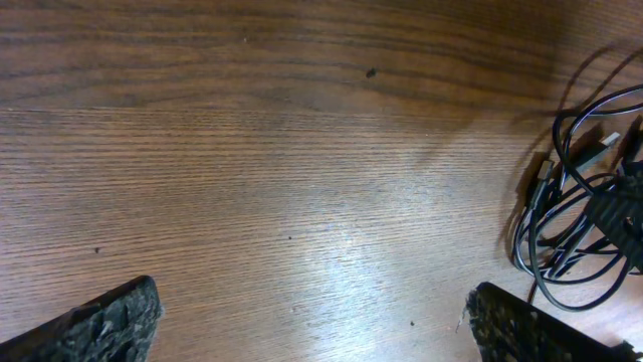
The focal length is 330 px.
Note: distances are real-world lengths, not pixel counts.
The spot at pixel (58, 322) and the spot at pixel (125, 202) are seventy-two millimetres apart.
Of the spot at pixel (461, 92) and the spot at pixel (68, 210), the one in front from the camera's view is the spot at pixel (68, 210).
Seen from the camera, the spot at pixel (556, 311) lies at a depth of three hundred twenty-seven millimetres.
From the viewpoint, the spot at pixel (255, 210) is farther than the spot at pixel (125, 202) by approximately twenty-three millimetres.
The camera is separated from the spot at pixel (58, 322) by sixty-six millimetres.
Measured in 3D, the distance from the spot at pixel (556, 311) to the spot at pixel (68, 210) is four hundred nine millimetres.
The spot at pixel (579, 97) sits two hundred nine millimetres from the camera.
